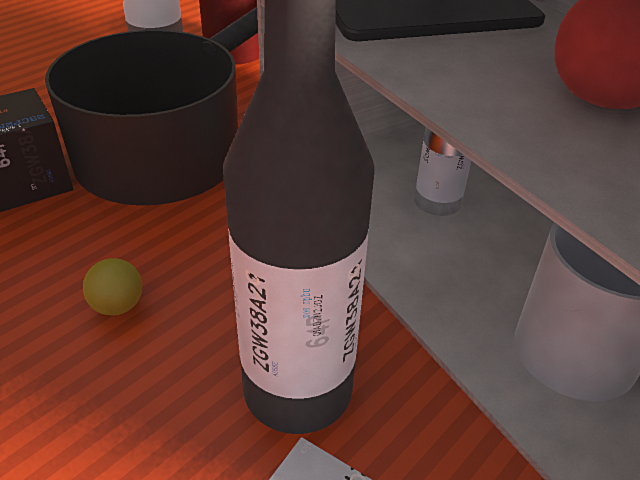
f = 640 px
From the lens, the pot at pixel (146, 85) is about sixty-eight centimetres away.
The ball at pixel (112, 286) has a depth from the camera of forty-six centimetres.
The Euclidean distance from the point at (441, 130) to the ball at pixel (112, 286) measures twenty-six centimetres.
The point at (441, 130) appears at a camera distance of thirty-seven centimetres.
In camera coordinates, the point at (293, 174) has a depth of twenty-nine centimetres.
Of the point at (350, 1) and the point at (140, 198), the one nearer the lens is the point at (350, 1).
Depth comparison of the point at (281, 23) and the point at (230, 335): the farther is the point at (230, 335).
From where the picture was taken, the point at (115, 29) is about eighty-seven centimetres away.
